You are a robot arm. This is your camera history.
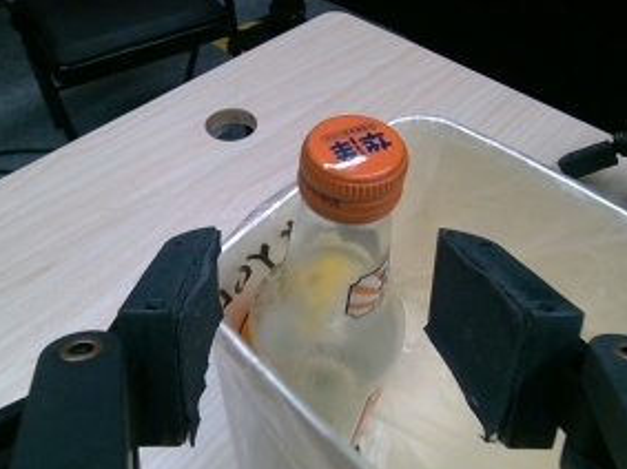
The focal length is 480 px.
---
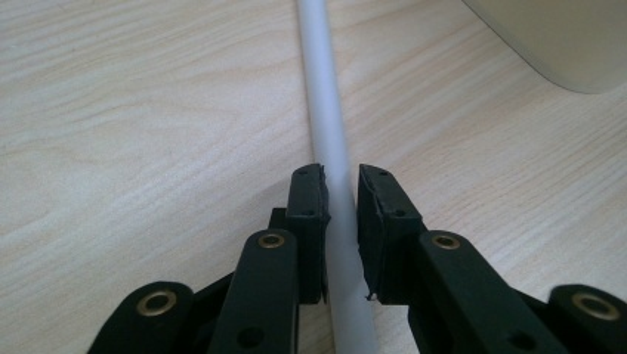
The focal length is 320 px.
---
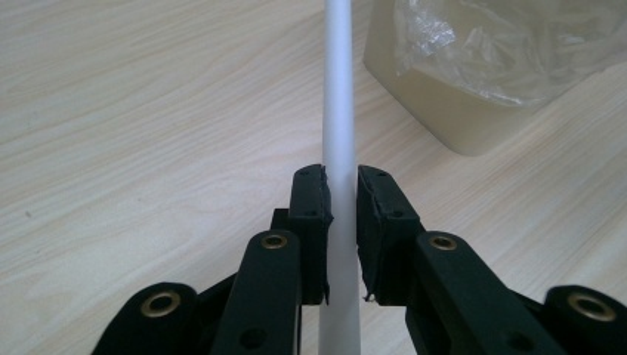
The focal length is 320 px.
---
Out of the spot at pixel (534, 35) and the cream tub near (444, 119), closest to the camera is the spot at pixel (534, 35).
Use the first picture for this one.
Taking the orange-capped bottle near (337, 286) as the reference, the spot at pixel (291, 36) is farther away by 42.2cm.
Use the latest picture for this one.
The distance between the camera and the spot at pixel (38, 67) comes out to 26.7cm.
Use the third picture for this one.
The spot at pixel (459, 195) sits 23.1cm from the camera.
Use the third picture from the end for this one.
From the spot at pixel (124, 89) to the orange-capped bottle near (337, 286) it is 158.1cm.
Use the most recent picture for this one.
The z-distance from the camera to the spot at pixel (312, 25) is 30.9cm.
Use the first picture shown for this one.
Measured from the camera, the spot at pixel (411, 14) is 153.2cm away.
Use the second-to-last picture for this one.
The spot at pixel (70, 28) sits 13.2cm from the camera.
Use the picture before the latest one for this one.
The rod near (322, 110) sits 11.3cm from the camera.
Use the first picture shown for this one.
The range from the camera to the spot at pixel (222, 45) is 167.0cm.
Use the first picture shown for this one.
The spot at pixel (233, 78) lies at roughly 50.9cm from the camera.
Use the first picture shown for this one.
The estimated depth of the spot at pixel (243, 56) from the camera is 53.6cm.
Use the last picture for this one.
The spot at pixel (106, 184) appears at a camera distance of 22.1cm.
